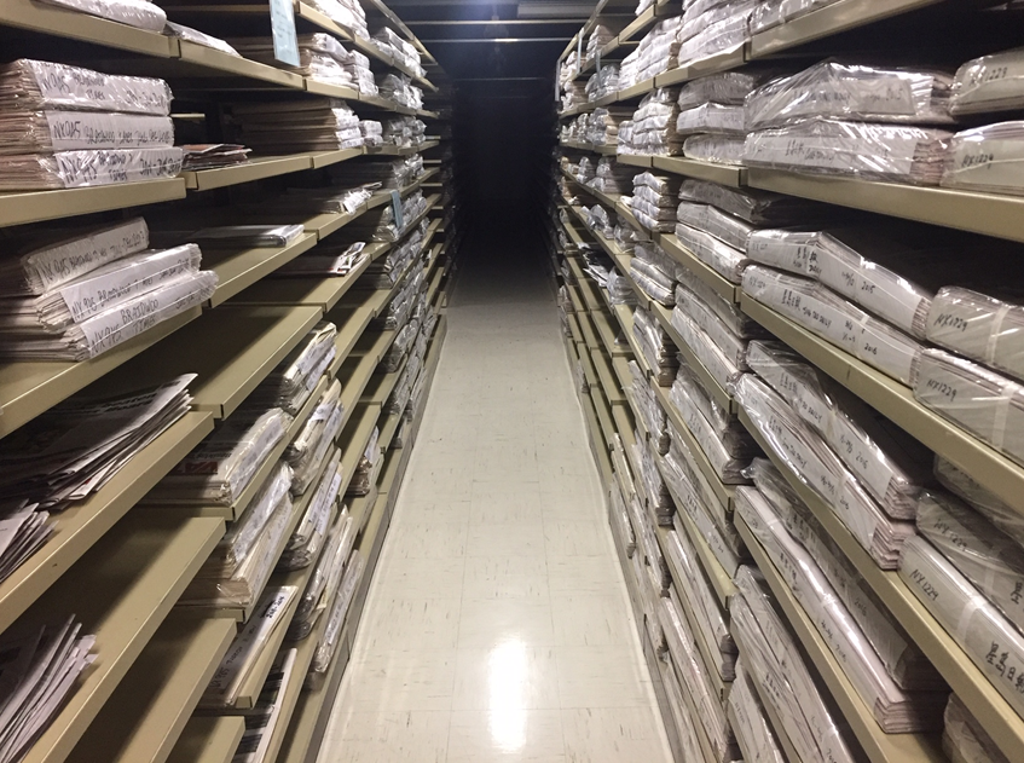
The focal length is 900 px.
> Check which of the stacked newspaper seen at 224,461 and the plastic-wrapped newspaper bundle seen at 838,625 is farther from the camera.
The stacked newspaper
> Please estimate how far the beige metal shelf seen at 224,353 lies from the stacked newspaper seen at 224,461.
24.6 centimetres
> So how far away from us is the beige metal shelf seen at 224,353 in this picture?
166.0 centimetres
